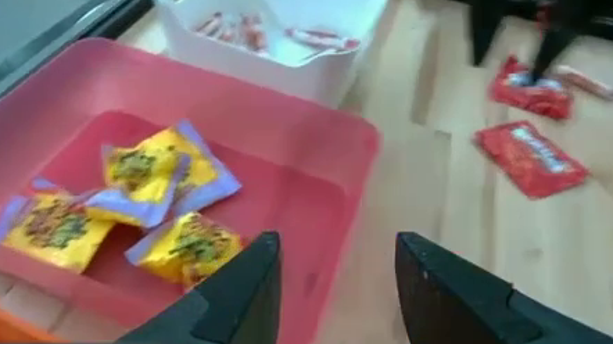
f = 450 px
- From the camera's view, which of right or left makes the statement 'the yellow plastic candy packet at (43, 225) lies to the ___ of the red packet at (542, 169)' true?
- left
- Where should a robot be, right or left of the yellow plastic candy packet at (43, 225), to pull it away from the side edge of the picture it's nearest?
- right
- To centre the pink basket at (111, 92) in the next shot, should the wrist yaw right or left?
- left
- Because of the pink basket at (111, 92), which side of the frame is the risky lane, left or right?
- left
